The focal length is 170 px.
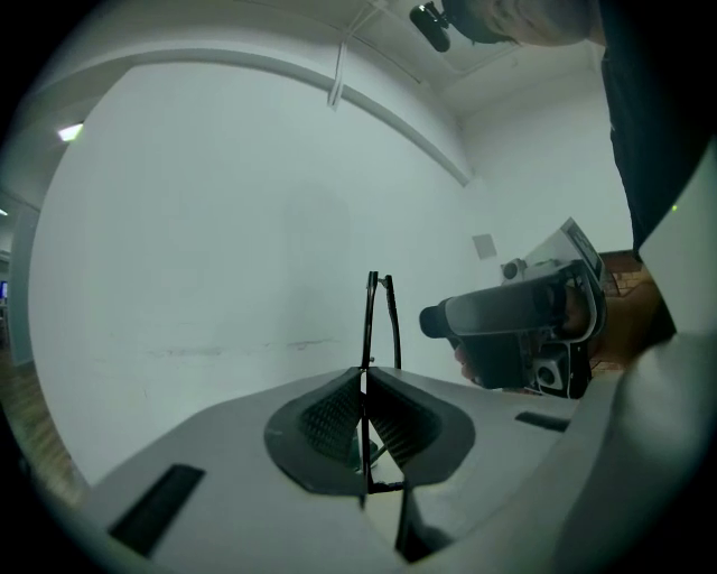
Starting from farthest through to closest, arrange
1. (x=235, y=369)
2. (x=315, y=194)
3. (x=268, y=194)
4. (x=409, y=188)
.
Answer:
(x=409, y=188) > (x=315, y=194) > (x=268, y=194) > (x=235, y=369)

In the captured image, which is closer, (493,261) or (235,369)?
(235,369)

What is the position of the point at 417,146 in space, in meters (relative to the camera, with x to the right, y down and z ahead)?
(0.361, -0.889, 0.876)

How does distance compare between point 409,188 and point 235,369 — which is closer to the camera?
point 235,369

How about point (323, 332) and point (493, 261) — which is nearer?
point (323, 332)

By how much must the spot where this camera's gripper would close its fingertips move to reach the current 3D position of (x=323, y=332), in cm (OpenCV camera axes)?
(-12.0, 8.9, 37.9)

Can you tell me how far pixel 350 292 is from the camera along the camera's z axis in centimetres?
54.8

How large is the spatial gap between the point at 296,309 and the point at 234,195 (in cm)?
36.1

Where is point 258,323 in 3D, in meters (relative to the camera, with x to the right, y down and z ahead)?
(-0.265, 0.100, 0.392)

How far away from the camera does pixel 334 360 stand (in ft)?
1.65

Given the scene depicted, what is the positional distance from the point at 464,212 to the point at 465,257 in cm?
39.6

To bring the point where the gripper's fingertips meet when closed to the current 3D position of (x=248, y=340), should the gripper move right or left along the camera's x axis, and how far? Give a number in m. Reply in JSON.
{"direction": "left", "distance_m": 0.295}

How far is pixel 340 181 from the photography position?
54.9cm

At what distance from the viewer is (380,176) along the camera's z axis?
0.66 meters

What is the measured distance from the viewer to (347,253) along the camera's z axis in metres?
0.55

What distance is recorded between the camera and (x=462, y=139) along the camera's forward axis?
134.2 cm

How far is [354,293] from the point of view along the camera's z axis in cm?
55.9

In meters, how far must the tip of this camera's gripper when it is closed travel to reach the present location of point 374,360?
0.53

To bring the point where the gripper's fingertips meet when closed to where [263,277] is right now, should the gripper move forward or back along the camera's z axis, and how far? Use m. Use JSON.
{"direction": "forward", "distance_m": 0.297}

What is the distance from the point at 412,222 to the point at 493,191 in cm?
116.5

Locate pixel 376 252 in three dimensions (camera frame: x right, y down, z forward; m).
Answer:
(0.060, -0.120, 0.622)

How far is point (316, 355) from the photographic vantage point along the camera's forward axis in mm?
471

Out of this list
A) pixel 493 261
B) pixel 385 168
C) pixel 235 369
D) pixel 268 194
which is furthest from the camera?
pixel 493 261

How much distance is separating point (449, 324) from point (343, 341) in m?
0.46

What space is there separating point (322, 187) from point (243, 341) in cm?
51.5

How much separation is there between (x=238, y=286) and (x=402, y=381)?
44.0 centimetres

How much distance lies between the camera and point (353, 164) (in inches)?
23.07
